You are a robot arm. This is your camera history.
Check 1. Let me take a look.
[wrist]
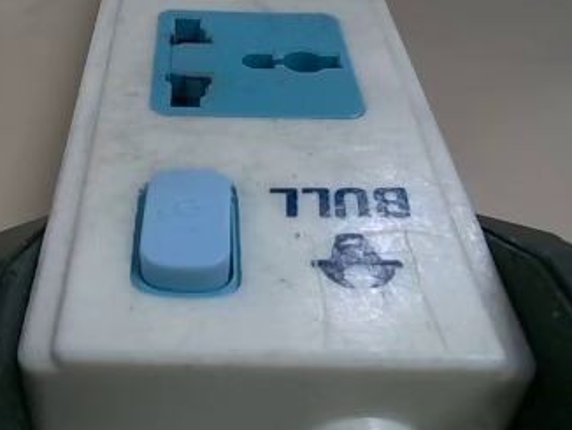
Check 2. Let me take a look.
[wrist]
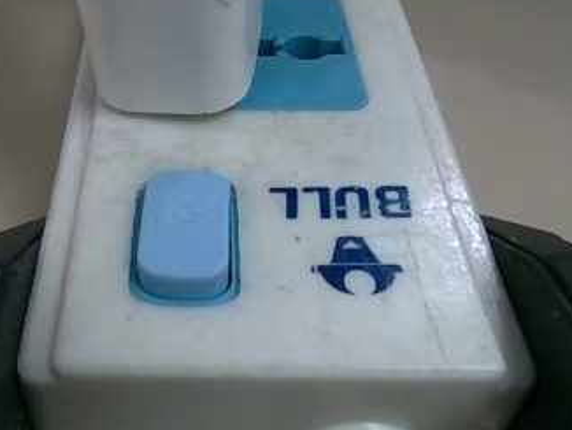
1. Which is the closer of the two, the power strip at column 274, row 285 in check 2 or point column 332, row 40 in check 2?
the power strip at column 274, row 285 in check 2
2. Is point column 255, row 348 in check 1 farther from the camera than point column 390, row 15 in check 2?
no
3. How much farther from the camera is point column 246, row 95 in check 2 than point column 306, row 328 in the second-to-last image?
2.6 centimeters
